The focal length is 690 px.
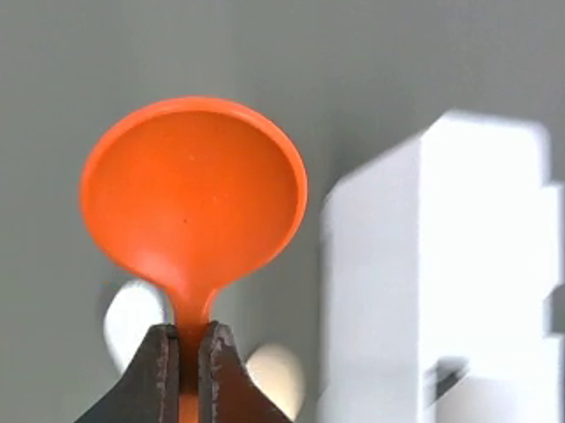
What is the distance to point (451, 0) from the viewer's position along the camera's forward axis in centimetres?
43.6

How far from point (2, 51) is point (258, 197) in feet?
0.851

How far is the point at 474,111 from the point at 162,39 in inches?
7.48

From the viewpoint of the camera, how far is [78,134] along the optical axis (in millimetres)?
341

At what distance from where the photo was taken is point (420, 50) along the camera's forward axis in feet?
1.387

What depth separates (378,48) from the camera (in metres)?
0.413

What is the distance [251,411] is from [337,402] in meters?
0.254

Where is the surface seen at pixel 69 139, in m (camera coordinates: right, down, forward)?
(-0.108, -0.037, 0.339)

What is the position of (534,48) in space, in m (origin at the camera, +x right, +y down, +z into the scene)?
(0.153, -0.100, 0.452)

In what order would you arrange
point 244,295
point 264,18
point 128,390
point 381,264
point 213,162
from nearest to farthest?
point 128,390
point 213,162
point 381,264
point 244,295
point 264,18

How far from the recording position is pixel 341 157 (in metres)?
0.392

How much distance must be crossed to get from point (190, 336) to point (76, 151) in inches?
9.10

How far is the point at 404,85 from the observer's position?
41.5cm

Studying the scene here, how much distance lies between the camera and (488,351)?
285 millimetres

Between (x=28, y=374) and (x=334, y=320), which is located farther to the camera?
(x=334, y=320)

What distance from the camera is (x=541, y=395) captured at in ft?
0.927

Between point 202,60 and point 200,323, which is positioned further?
point 202,60

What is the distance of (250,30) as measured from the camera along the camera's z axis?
0.386 m

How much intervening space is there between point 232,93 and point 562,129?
0.211 meters

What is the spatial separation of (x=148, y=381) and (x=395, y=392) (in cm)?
19.3

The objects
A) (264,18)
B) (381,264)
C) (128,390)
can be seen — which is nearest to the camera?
(128,390)

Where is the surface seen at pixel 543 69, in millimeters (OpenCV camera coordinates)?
(158, -87, 452)

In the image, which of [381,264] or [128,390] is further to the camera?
[381,264]
